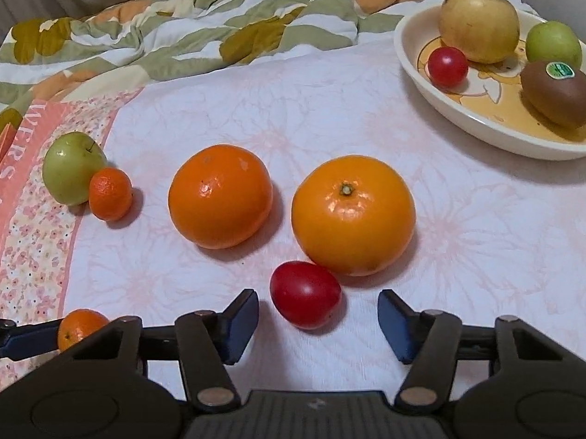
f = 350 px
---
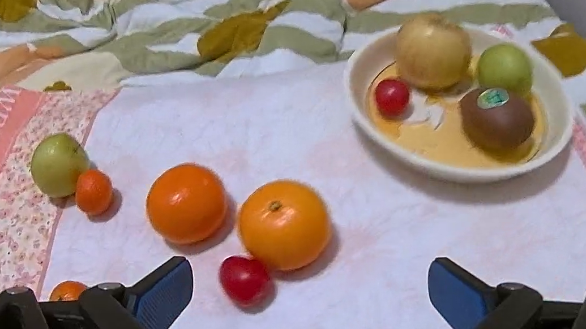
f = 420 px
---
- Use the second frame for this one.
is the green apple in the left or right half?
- left
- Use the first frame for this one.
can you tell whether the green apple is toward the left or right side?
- left
